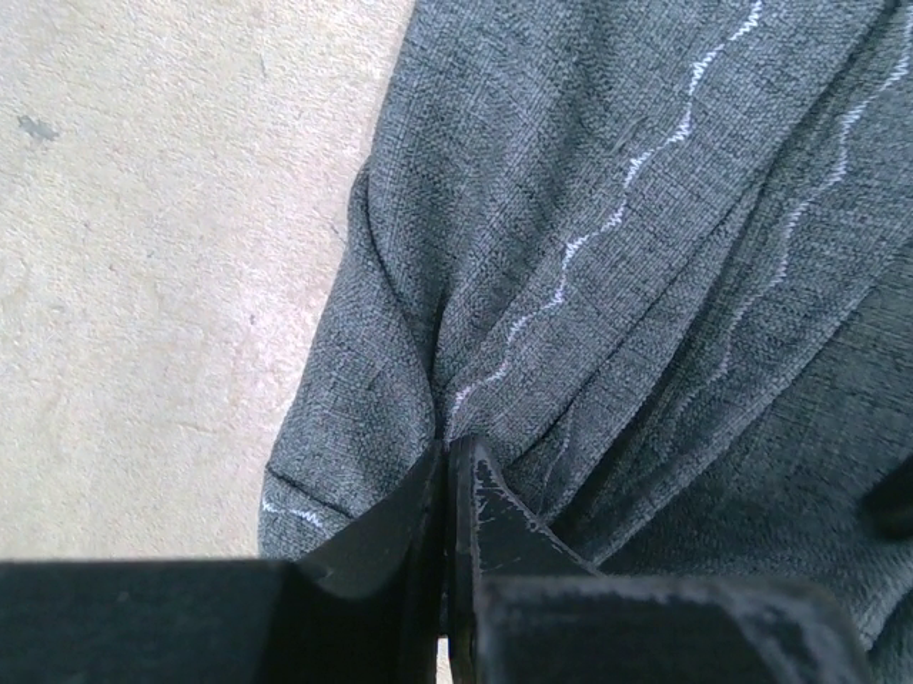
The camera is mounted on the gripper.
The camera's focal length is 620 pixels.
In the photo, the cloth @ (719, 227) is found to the right of the gripper.
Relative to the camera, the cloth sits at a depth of one hundred thirty millimetres.
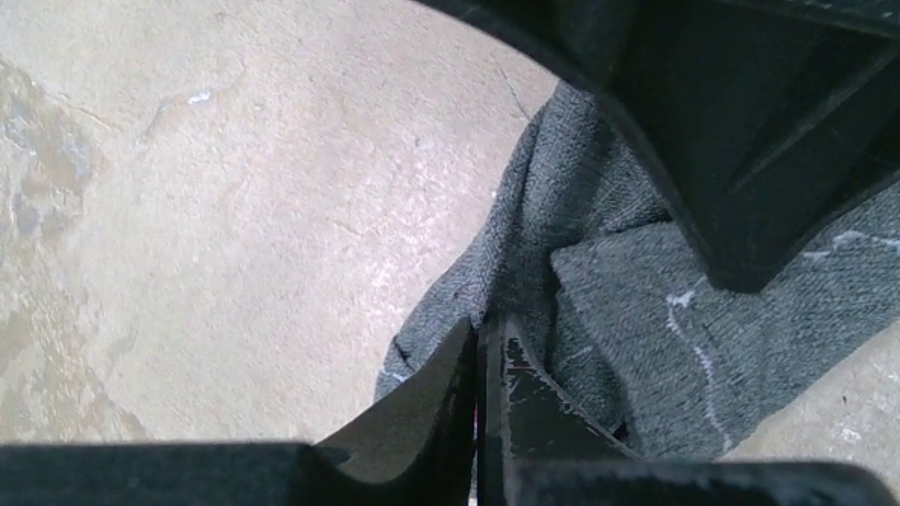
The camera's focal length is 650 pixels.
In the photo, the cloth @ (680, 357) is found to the right of the gripper.
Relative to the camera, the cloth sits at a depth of one hundred fifty-four millimetres.
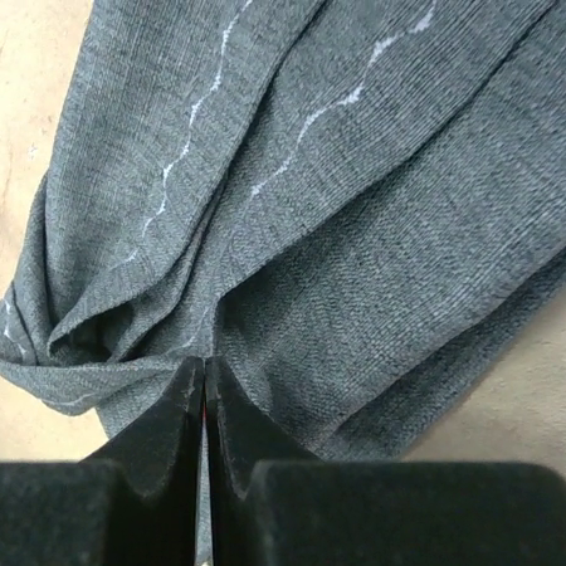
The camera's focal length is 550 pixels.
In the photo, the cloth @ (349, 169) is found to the right of the gripper.
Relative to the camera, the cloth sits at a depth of one hundred twenty-four millimetres.
